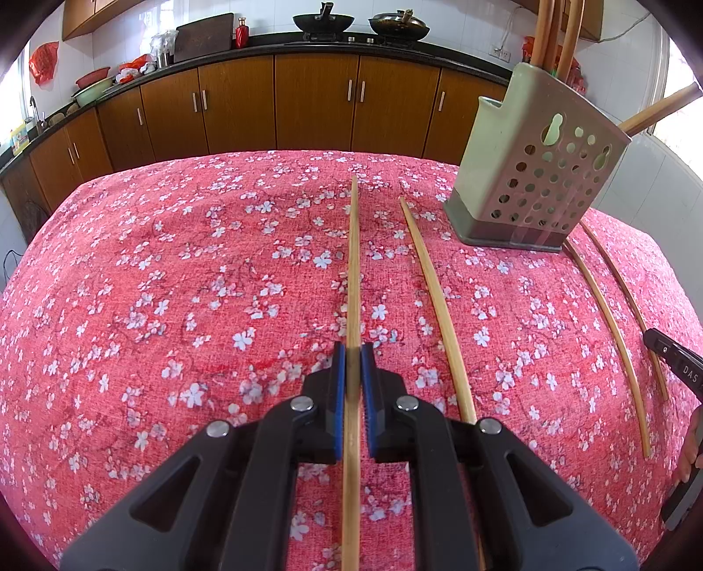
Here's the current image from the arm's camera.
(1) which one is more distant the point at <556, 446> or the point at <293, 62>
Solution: the point at <293, 62>
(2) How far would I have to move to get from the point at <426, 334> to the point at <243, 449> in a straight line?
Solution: approximately 108 mm
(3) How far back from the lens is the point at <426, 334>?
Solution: approximately 141 mm
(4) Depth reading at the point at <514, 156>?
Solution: approximately 135 mm
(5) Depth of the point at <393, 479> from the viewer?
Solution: approximately 94 mm
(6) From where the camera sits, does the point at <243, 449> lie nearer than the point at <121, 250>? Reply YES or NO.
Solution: YES
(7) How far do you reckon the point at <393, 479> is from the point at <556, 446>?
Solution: approximately 98 mm
